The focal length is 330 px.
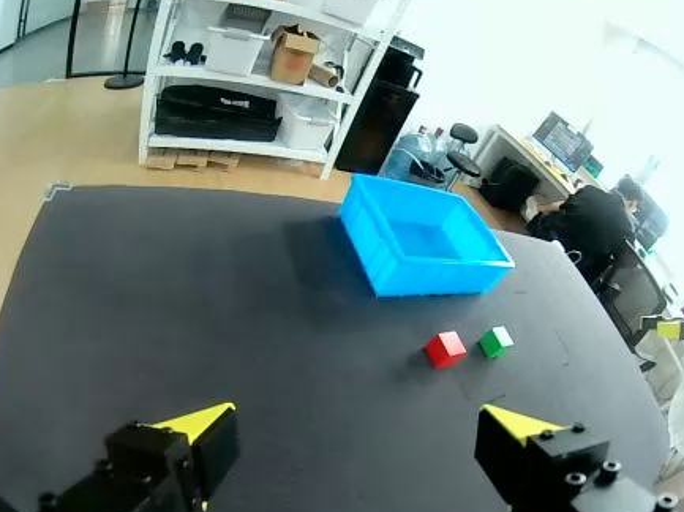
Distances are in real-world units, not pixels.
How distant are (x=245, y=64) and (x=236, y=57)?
2.35 inches

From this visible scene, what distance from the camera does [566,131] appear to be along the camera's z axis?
7.881 feet

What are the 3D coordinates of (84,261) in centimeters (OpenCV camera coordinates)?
(-26.8, -0.2, 27.0)

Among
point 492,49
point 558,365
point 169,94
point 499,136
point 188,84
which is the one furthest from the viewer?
point 499,136

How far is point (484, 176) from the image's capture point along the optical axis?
2.900 metres

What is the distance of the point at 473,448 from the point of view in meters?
0.285

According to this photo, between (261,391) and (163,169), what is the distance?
1.645m

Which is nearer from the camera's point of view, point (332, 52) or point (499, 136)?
point (332, 52)

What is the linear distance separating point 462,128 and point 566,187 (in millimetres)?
935

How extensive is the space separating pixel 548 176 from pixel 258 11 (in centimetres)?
229.2

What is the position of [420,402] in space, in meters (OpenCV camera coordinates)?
(0.080, 0.148, 0.310)

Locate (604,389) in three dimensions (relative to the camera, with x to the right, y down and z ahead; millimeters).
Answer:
(498, 240, 447)

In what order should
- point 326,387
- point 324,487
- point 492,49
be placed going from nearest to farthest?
point 324,487
point 326,387
point 492,49

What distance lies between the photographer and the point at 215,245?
1.197ft

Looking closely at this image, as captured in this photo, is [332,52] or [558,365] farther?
[332,52]

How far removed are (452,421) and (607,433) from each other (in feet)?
1.171

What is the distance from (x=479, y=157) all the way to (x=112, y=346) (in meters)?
3.053

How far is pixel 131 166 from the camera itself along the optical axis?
4.793ft

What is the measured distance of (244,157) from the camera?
1.879 metres

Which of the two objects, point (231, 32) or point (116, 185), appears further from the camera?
point (231, 32)

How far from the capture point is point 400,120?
6.734ft

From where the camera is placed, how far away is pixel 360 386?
30.2 centimetres

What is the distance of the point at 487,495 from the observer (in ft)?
0.810
